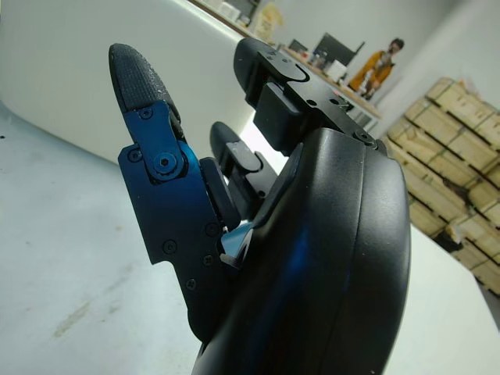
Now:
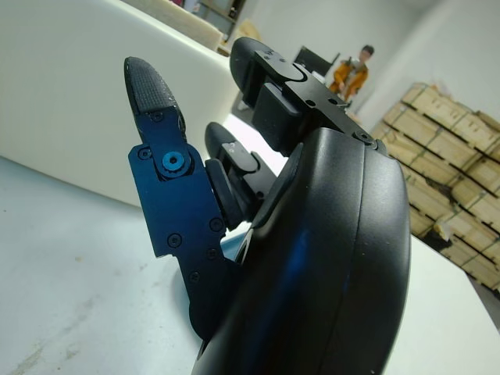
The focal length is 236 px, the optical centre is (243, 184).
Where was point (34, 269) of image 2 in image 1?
[81, 234]
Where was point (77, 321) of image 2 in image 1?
[119, 281]
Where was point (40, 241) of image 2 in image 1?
[85, 209]
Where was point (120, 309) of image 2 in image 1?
[155, 275]
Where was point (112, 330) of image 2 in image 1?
[148, 291]
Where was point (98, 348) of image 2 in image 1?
[137, 306]
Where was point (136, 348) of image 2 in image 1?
[168, 308]
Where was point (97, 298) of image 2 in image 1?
[135, 263]
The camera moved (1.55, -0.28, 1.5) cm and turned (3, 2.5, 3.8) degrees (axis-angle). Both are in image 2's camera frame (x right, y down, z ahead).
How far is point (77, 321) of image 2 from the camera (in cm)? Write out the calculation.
In image 1: (119, 281)
Lens distortion: small
Corrected for the turn = (119, 281) rotated by (-3, -2.5, -3.8) degrees = (110, 307)
Shift in x = 110 - 77 = 33 px
Pixels from centre = 110 - 243 = -133 px
Depth = (focal length * move right - pixels from centre * move ahead) / shift = (236 * 1.55 - (-133) * 1.5) / 33 = (365.8 - (-199.5)) / 33 = 565.3 / 33 = 17.1 cm
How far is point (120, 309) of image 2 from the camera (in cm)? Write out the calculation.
In image 1: (155, 275)
Lens distortion: small
Corrected for the turn = (155, 275) rotated by (-3, -2.5, -3.8) degrees = (148, 297)
Shift in x = 148 - 120 = 28 px
Pixels from centre = 148 - 243 = -95 px
Depth = (focal length * move right - pixels from centre * move ahead) / shift = (236 * 1.55 - (-95) * 1.5) / 28 = (365.8 - (-142.5)) / 28 = 508.3 / 28 = 18.2 cm
